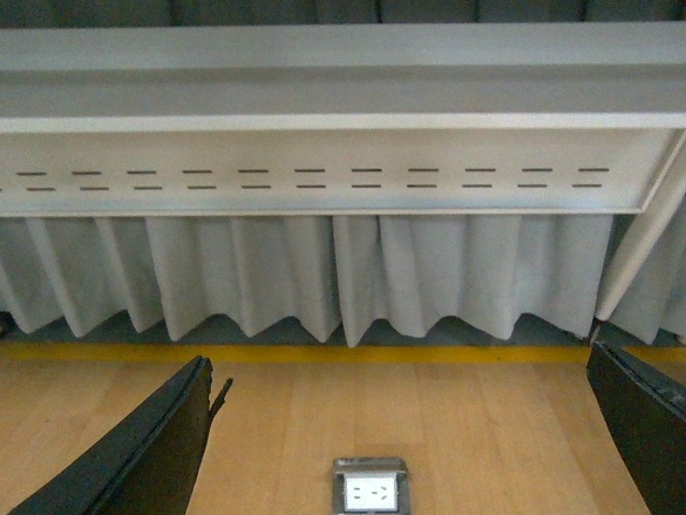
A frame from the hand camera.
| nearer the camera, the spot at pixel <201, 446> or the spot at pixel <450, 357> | The spot at pixel <201, 446> |
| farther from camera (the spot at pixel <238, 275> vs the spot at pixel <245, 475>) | The spot at pixel <238, 275> |
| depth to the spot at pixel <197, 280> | 94.1 centimetres |
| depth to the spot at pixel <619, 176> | 78.0 centimetres |
